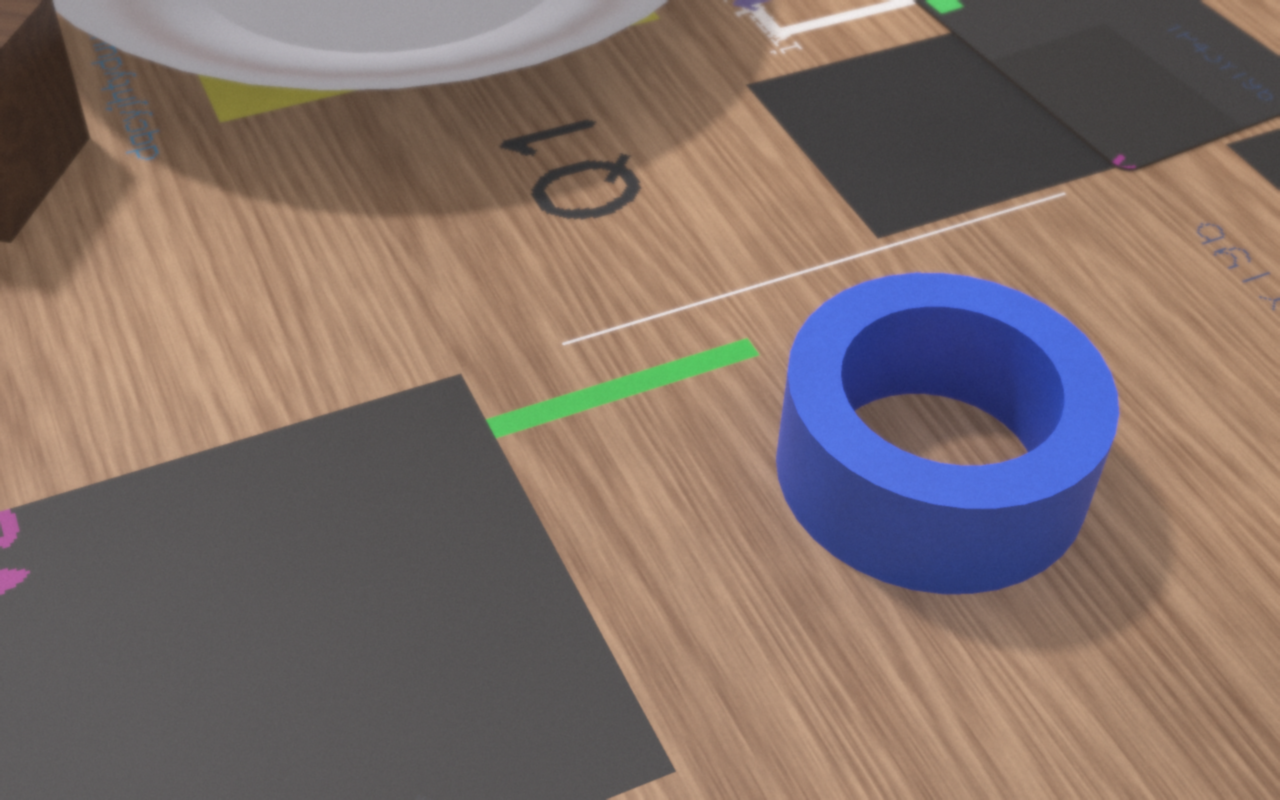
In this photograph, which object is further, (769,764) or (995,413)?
(995,413)

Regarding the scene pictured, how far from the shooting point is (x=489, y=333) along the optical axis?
0.851 ft

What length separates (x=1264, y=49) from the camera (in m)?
0.32

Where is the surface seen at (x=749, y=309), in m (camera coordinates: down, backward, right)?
(-0.015, -0.265, 0.018)

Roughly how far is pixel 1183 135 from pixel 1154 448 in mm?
83

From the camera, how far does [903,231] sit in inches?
11.04

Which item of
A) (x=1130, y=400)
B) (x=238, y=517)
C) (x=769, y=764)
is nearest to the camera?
(x=769, y=764)

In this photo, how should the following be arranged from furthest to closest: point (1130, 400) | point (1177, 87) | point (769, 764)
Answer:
point (1177, 87)
point (1130, 400)
point (769, 764)

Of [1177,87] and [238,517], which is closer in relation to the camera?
[238,517]

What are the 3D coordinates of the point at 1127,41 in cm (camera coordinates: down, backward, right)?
(-7.3, -32.3, 9.9)

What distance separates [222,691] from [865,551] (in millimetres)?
90

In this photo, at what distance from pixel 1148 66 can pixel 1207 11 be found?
0.03 m

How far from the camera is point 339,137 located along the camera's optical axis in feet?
0.97

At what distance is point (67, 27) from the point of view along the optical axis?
0.32 m

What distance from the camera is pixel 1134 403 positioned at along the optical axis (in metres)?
0.25

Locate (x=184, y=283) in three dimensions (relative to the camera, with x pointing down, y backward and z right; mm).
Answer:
(-20, -266, -76)

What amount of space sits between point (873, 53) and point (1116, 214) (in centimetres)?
6.3

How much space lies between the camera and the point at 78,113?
28.6cm

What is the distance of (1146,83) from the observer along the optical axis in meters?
0.31

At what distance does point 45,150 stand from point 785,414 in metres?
0.14

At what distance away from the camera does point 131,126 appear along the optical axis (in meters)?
0.29

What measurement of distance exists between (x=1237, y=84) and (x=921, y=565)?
5.83 inches
